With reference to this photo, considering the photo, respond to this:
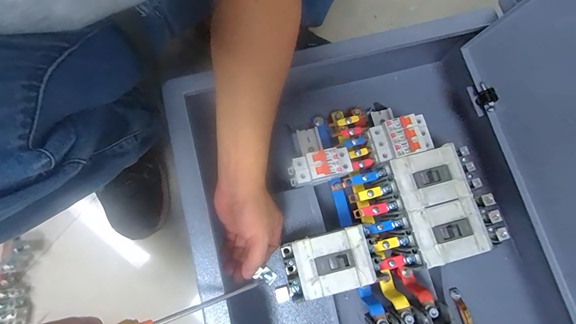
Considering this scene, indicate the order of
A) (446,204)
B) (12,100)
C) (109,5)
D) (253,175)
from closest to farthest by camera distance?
(12,100) → (109,5) → (253,175) → (446,204)

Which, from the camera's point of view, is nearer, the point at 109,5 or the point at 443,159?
the point at 109,5

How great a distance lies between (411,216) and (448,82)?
11.65 inches

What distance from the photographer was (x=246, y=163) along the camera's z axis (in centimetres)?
32.4

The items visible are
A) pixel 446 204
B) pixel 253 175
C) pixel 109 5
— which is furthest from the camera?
pixel 446 204

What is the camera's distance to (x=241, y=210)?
0.334 metres

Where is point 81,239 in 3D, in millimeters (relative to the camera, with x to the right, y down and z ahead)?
(-372, 140, 516)

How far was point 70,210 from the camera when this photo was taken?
514 mm

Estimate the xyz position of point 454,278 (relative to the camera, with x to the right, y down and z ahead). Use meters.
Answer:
(0.340, 0.238, 0.585)

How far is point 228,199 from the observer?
0.341m

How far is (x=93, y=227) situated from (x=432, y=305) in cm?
57.3

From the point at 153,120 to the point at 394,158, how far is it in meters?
0.362

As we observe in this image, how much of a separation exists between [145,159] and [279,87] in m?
0.285

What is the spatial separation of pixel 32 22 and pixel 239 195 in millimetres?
224

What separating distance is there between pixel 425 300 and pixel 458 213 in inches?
5.09

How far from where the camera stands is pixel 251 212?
0.335 m

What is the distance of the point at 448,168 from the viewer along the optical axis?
399mm

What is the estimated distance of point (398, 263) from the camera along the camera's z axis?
0.413 m

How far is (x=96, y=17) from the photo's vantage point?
19.7cm

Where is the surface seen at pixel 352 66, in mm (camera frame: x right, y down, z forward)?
(125, -186, 556)

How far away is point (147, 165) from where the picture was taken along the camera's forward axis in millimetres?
468

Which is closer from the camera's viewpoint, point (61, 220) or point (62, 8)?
point (62, 8)

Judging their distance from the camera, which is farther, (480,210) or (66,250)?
(66,250)
